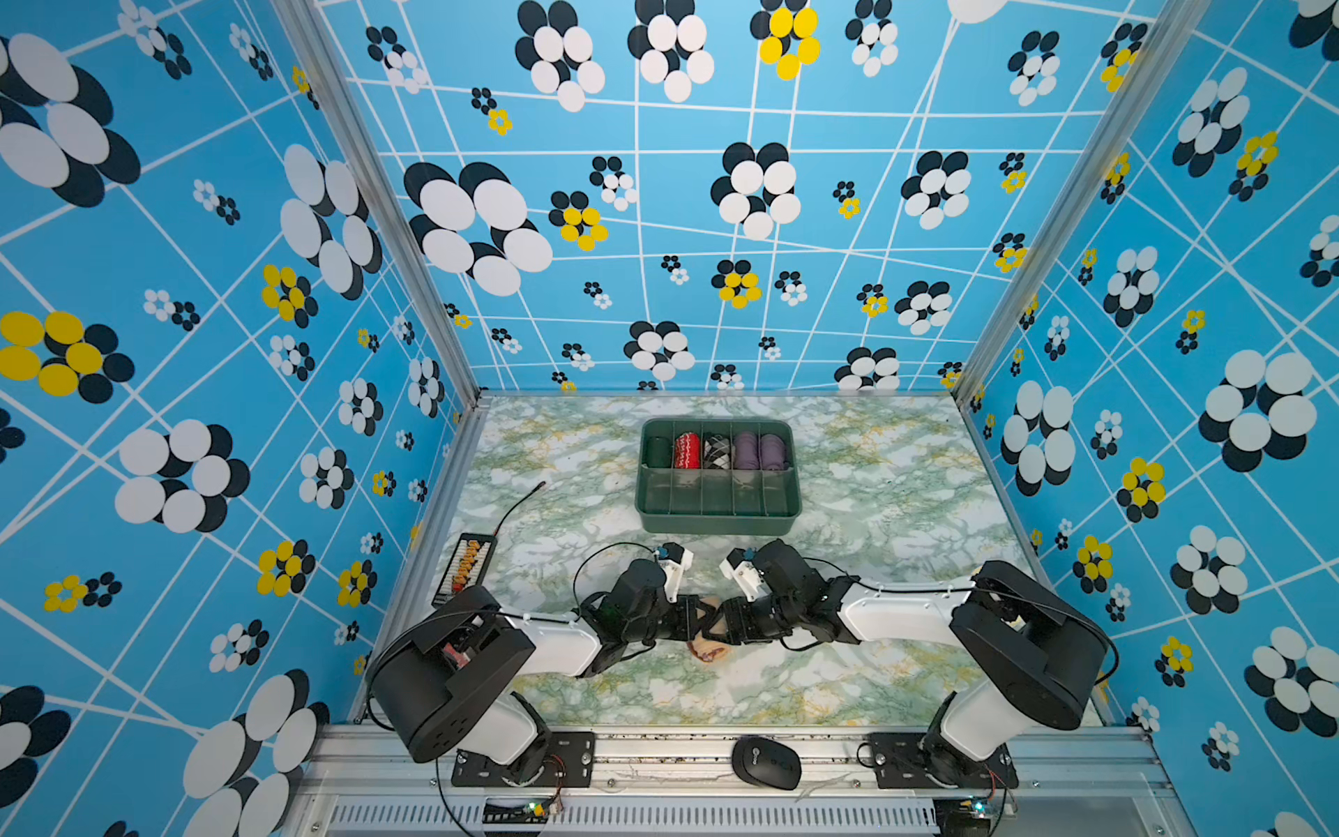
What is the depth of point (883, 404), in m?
1.205
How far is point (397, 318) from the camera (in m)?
0.974
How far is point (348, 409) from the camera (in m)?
0.840
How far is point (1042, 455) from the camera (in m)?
0.996
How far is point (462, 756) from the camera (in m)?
0.752
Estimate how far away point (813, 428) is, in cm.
115.9
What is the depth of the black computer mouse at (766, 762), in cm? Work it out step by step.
Edge pixels: (731, 762), (800, 762)
Actual span: about 10.0 cm
Span in pixels = 800 - 731 = 69 px
Focal length: about 510 px
Depth = focal length * actual span / span in pixels = 510 * 10.0 / 69 = 73.9 cm
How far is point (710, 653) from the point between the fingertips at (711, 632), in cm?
3.5
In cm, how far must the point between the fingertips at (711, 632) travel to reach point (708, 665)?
5.0
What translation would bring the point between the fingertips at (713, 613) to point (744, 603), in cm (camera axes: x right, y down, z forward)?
4.3, -4.1, -7.7
